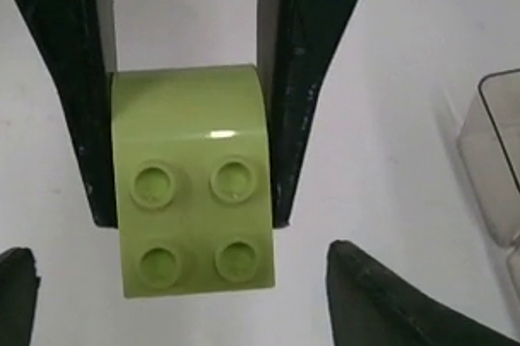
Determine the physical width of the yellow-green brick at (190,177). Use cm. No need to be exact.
3 cm.
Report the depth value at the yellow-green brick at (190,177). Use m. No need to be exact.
0.14 m.
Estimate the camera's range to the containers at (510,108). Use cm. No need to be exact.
39 cm.
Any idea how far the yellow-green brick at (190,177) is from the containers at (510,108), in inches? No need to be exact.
12 in.
